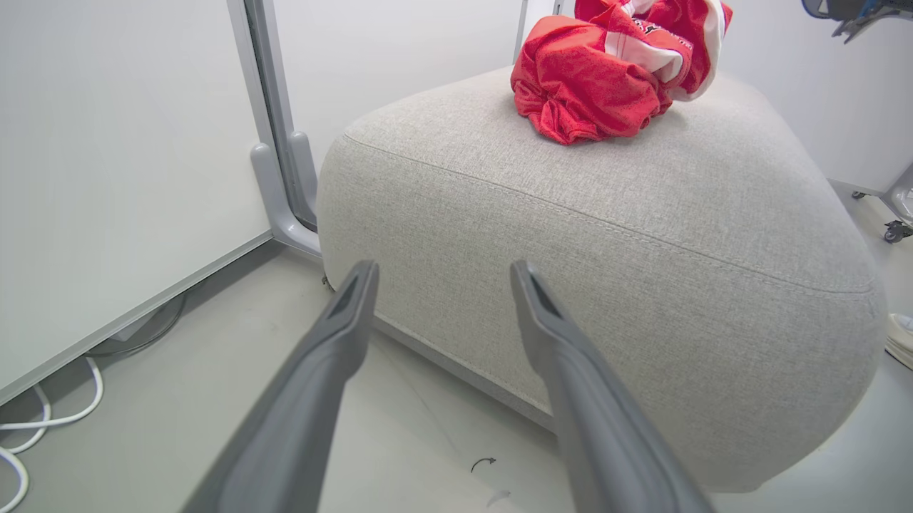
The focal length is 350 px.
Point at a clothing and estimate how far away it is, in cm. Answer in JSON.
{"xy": [606, 63], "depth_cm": 28.4}
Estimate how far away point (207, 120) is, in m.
0.50
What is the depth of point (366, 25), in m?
0.69
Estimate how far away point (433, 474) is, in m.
0.42
